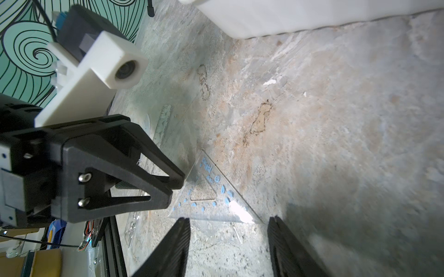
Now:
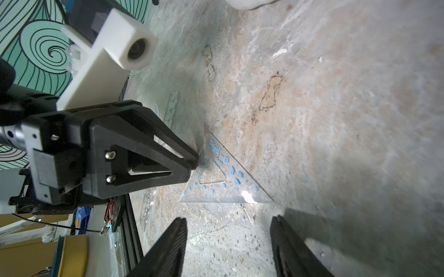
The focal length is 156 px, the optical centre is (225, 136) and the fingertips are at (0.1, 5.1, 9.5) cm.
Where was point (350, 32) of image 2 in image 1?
[329, 74]
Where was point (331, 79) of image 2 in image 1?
[313, 112]
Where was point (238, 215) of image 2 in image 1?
[227, 234]
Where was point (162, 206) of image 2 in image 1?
[150, 221]
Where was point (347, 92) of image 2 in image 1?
[327, 126]
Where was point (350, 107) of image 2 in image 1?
[329, 140]
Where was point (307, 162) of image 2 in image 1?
[292, 187]
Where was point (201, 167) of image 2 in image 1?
[192, 184]
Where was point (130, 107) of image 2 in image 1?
[117, 123]
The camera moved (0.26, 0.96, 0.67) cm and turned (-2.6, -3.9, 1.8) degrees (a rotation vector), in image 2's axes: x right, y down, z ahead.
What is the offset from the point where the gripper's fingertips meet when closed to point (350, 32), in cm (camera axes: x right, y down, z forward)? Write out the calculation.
Same point in image 1: (329, 74)
Lens distortion: small
Without the rotation = (329, 74) rotated by (2.6, 3.9, -1.8) degrees = (345, 59)
Parallax in y = 59 - 32 = 27 px
Pixels from centre = 59 - 136 = -77 px
Depth = (focal length * move down - pixels from centre * move ahead) / parallax = (156 * 0.96 - (-77) * 0.67) / 27 = (149.76 - (-51.59)) / 27 = 201.35 / 27 = 7.5 cm
Right of the camera ~ 6.0 cm
Down from the camera ~ -4.7 cm
From the fingertips = (right, down, depth) - fingertips = (6.0, -4.7, 7.5) - (0.1, 5.1, 9.5) = (5.9, -9.8, -2.0) cm
Between the fingers? no
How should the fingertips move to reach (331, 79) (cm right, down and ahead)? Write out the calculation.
Same point in image 1: (313, 112)
Lens distortion: small
Without the rotation = (313, 112) rotated by (2.6, 3.9, -1.8) degrees = (327, 100)
Parallax in y = 100 - 79 = 21 px
Pixels from centre = 100 - 136 = -36 px
Depth = (focal length * move down - pixels from centre * move ahead) / parallax = (156 * 0.96 - (-36) * 0.67) / 21 = (149.76 - (-24.12)) / 21 = 173.88 / 21 = 8.3 cm
Right of the camera = (x - centre x) * depth / focal length = (331 - 225) * 8.3 / 156 = 5.6 cm
Down from the camera = (y - centre y) * depth / focal length = (79 - 136) * 8.3 / 156 = -3.0 cm
From the fingertips = (right, down, depth) - fingertips = (5.6, -3.0, 8.3) - (0.1, 5.1, 9.5) = (5.5, -8.1, -1.2) cm
Between the fingers? no
